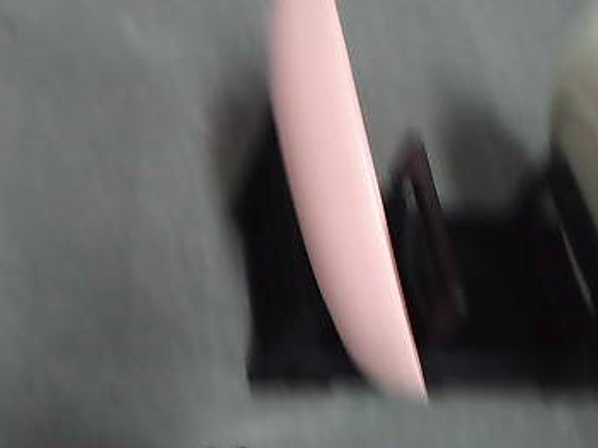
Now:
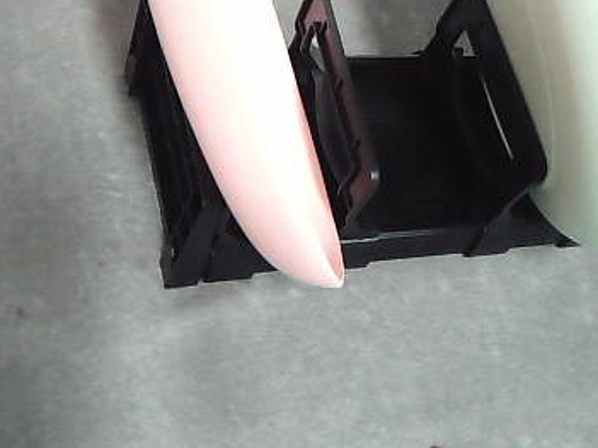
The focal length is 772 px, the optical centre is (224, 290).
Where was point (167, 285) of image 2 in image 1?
[251, 386]
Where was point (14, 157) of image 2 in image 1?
[125, 260]
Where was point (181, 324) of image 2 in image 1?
[261, 424]
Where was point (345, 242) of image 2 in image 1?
[425, 366]
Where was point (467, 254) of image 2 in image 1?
[544, 394]
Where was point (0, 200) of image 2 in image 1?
[108, 294]
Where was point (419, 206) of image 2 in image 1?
[497, 342]
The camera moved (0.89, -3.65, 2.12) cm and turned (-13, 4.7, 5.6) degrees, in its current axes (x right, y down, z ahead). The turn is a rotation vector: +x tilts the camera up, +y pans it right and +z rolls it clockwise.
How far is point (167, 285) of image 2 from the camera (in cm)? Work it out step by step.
In image 1: (251, 386)
Lens distortion: small
Corrected for the turn = (251, 386) rotated by (13, -4.7, -5.6) degrees = (188, 210)
Shift in y = 210 − 285 = -75 px
Pixels from centre = 210 − 290 = -80 px
Depth = (focal length × move down − pixels from centre × move ahead) ÷ shift = (772 × (-3.65) − (-80) × 2.12) ÷ (-75) = (-2817.8 − (-169.6)) ÷ (-75) = -2648.2 ÷ (-75) = 35.3 cm
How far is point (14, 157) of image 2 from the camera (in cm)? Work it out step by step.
In image 1: (125, 260)
Lens distortion: small
Corrected for the turn = (125, 260) rotated by (13, -4.7, -5.6) degrees = (44, 92)
Shift in y = 92 − 157 = -65 px
Pixels from centre = 92 − 290 = -198 px
Depth = (focal length × move down − pixels from centre × move ahead) ÷ shift = (772 × (-3.65) − (-198) × 2.12) ÷ (-65) = (-2817.8 − (-419.76)) ÷ (-65) = -2398.04 ÷ (-65) = 36.9 cm
